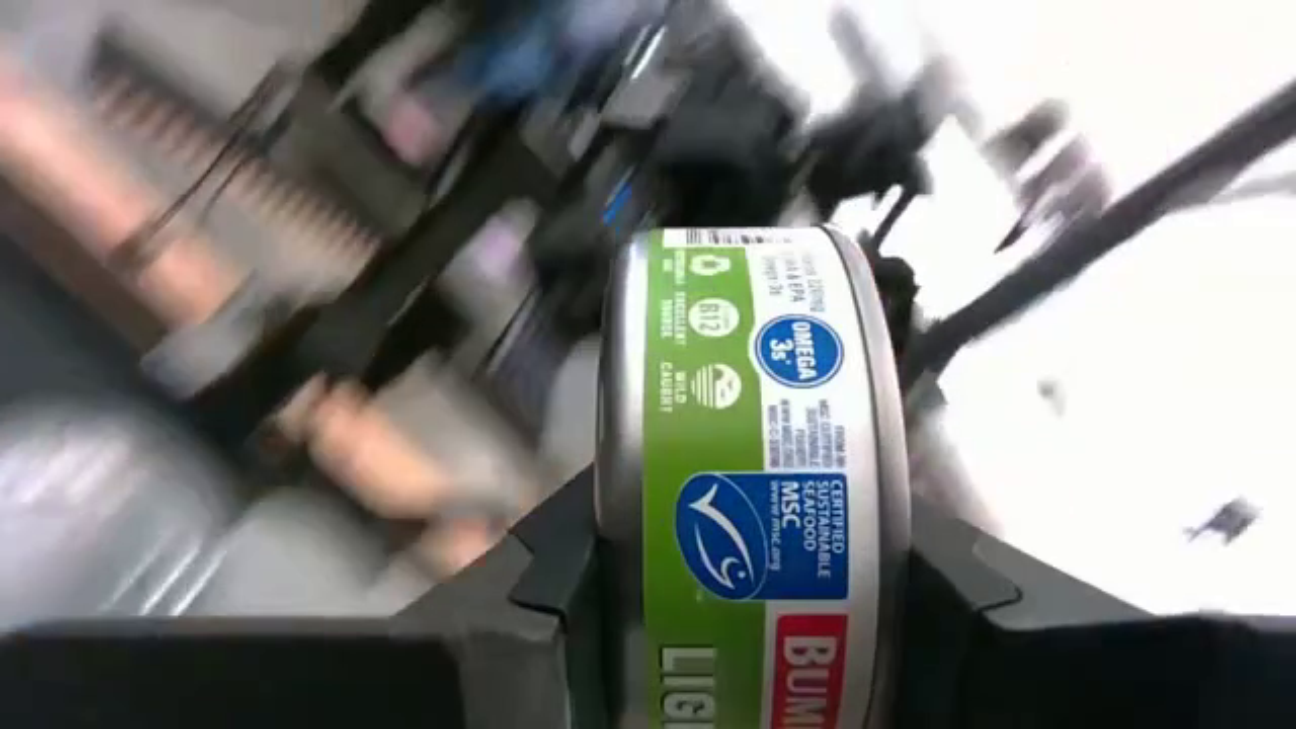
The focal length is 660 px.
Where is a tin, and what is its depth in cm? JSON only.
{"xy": [754, 476], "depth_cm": 7.3}
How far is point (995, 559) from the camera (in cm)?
6.8
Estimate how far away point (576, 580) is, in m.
0.07
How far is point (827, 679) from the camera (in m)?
0.07
